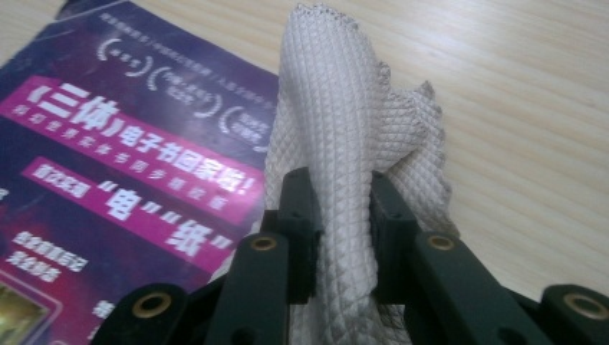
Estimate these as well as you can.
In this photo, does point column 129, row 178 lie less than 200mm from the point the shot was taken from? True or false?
true
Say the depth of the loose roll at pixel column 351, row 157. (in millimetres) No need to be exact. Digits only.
83
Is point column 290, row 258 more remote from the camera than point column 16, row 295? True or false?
false
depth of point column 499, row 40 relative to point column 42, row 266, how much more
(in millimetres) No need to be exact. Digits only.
45
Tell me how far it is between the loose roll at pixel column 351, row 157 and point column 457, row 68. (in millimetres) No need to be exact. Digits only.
104
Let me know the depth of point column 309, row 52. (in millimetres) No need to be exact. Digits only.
94
